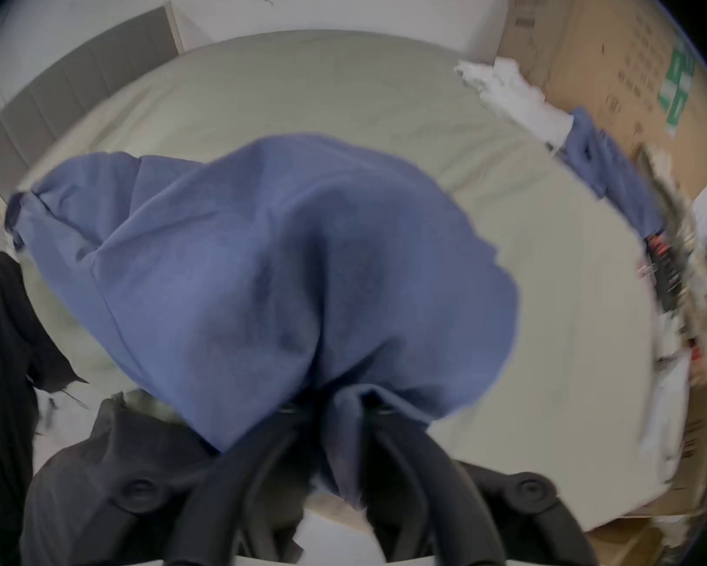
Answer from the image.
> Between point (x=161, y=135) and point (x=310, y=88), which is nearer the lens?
point (x=161, y=135)
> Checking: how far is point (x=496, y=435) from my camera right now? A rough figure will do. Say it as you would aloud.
five inches
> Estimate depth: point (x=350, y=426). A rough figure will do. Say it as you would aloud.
three inches
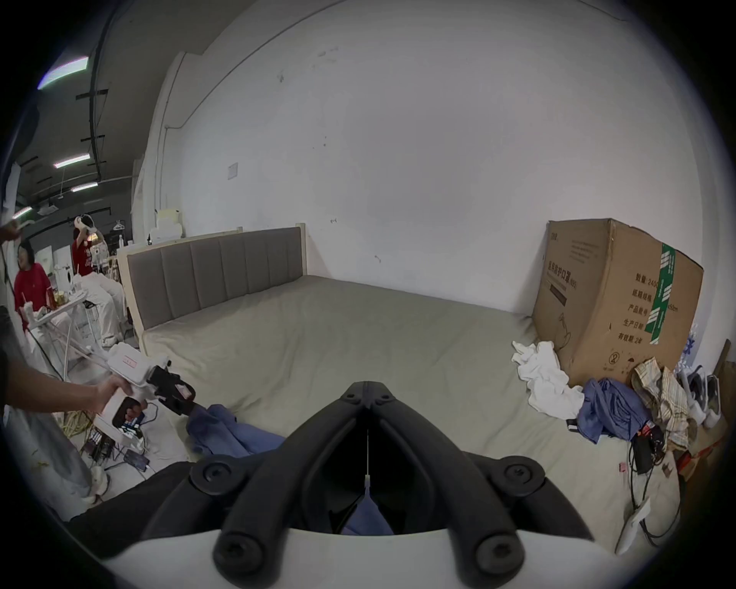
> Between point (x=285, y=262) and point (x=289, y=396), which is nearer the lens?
point (x=289, y=396)
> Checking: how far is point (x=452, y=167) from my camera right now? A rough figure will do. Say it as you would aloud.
thirty-seven inches
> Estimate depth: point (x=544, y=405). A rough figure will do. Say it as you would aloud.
fifteen inches
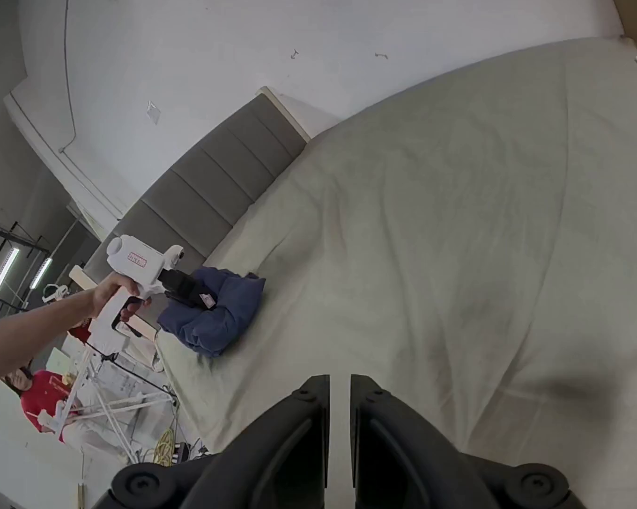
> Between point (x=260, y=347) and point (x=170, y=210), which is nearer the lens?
point (x=260, y=347)
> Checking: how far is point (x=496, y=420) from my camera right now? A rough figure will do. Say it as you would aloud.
five inches
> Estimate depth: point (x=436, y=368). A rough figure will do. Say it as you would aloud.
seven inches
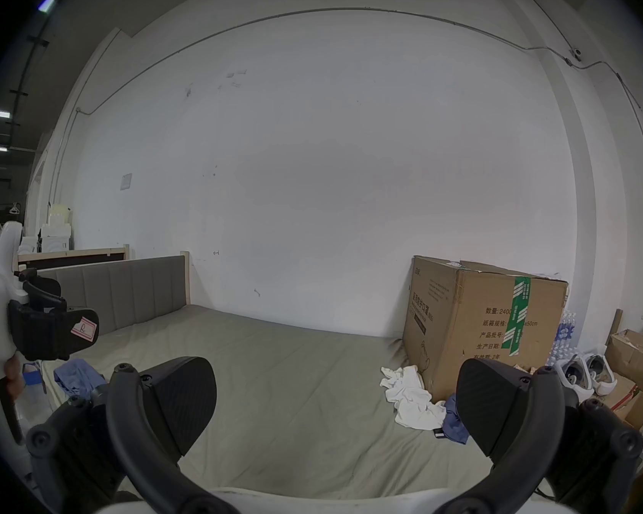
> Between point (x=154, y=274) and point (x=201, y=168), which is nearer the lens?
point (x=154, y=274)
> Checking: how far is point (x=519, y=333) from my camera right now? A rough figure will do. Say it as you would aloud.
twenty inches
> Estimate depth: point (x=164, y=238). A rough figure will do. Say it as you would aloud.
fifty-eight inches
